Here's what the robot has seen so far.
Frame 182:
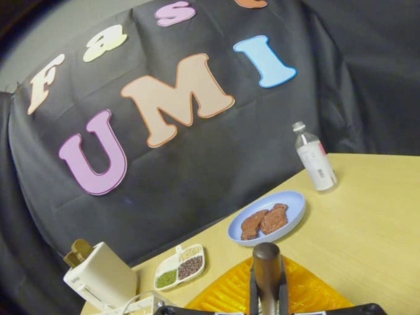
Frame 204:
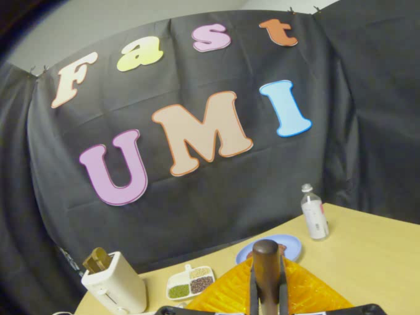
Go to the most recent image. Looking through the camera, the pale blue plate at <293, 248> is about 50.9 centimetres away.
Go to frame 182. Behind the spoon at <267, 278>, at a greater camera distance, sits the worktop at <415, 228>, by 7.6 centimetres.
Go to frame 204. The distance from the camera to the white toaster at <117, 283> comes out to 38.0 centimetres.
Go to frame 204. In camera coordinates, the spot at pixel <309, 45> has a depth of 95.2 centimetres.
